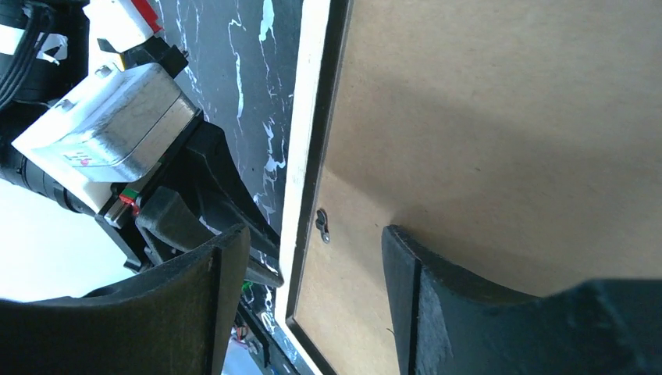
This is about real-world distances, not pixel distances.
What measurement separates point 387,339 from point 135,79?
17.4 cm

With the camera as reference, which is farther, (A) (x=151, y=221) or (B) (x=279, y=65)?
(B) (x=279, y=65)

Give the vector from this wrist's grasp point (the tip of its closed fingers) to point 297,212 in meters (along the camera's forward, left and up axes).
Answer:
(0.045, 0.011, 0.006)

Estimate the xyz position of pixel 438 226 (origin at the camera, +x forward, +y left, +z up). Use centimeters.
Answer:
(13.3, -4.2, -1.4)

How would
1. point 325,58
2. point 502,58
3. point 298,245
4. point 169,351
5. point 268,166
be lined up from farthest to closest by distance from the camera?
point 268,166
point 298,245
point 325,58
point 502,58
point 169,351

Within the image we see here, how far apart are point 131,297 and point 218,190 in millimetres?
139

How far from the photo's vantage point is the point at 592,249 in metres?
0.095

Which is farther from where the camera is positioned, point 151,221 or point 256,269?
point 256,269

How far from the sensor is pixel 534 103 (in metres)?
0.093

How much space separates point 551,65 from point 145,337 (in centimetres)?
11.3

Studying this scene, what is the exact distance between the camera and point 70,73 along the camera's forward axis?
178 mm

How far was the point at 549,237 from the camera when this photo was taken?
4.06 inches

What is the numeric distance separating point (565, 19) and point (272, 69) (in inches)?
5.84

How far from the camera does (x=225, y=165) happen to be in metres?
0.199

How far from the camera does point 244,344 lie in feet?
1.765

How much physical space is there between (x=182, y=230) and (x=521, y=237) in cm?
15.7

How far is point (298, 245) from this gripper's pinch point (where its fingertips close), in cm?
6.9

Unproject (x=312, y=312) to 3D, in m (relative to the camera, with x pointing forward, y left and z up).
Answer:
(0.250, 0.014, -0.089)

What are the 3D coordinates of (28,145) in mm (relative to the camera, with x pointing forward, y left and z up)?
(126, 114, 17)

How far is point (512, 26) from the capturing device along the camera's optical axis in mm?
90

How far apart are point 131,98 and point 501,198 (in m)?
0.130

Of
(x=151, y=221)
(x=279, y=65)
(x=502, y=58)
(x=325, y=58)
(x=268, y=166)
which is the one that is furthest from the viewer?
(x=268, y=166)

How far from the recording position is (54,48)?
168mm

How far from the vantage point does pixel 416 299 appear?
92mm

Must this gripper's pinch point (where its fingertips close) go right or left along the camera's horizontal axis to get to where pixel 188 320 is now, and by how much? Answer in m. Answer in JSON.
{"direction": "left", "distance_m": 0.028}

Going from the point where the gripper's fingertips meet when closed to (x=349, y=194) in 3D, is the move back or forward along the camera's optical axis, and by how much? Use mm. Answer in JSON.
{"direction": "forward", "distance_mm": 20}

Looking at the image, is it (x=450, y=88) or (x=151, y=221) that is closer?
(x=450, y=88)
